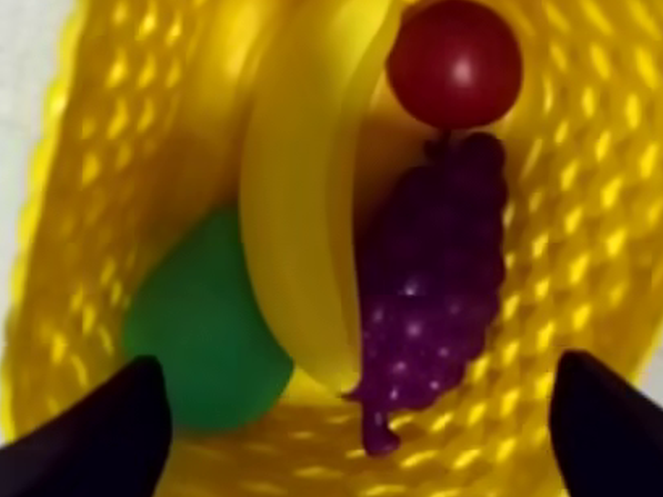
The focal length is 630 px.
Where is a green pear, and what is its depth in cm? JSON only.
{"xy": [198, 329], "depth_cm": 19.9}
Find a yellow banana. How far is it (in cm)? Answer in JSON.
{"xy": [299, 198], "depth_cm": 17.4}
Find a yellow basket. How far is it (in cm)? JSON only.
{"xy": [634, 175], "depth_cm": 20.1}
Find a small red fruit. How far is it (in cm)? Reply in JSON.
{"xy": [455, 63], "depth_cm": 19.8}
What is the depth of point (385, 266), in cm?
21.3
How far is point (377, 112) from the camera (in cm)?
23.2
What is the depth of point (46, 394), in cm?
16.1
